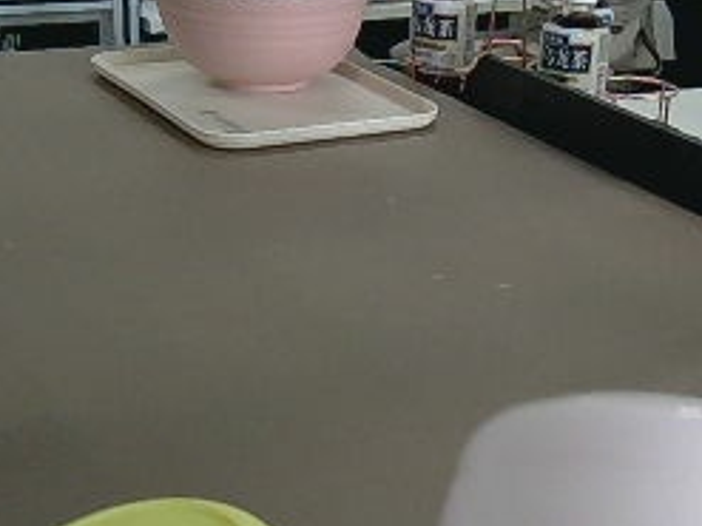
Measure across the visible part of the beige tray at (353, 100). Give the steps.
Actual span ≈ 26.2 cm
Opposite edges: (129, 92), (432, 116)
Apparent span = sqrt((432 - 129)^2 + (116 - 92)^2) = 304 px
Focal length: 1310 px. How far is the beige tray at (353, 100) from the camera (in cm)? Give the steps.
Distance from the camera = focal length * actual span / apparent span = 1310 * 26.2 / 304 = 112.9 cm
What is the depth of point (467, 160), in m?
1.036
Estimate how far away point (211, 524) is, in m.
0.254
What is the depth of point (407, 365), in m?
0.689
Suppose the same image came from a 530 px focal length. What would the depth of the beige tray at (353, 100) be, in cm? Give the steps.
Distance from the camera = focal length * actual span / apparent span = 530 * 26.2 / 304 = 45.7 cm
